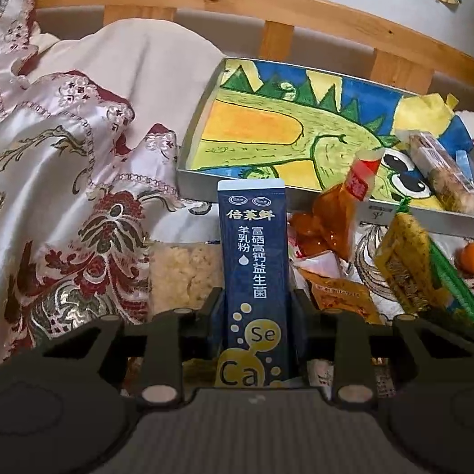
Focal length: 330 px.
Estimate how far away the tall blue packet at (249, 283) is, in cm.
14.1
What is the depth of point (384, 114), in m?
0.45
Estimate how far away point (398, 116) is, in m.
0.45
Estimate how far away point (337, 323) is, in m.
0.09
